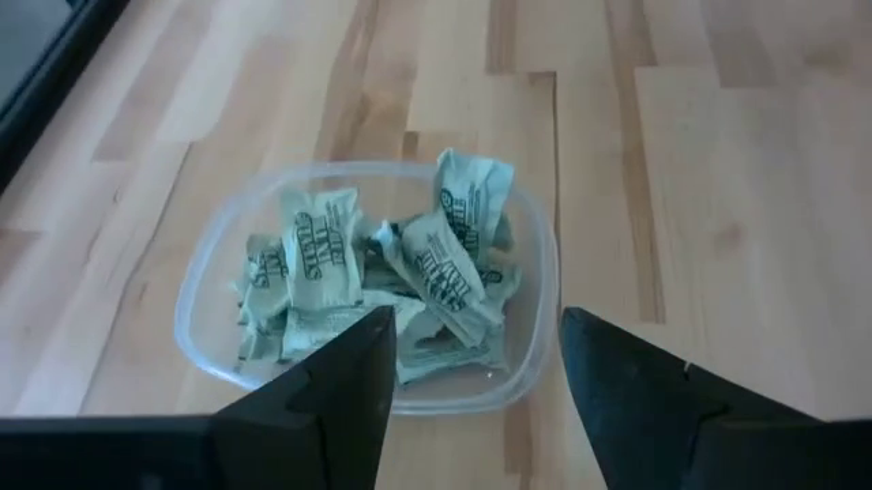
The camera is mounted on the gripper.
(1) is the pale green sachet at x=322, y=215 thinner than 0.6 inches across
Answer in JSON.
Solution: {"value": false}
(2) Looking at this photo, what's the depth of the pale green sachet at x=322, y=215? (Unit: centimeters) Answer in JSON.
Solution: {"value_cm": 18}
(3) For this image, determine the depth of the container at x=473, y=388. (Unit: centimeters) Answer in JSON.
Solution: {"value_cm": 19}
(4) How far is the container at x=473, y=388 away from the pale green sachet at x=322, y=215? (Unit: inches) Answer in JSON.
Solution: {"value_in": 4}
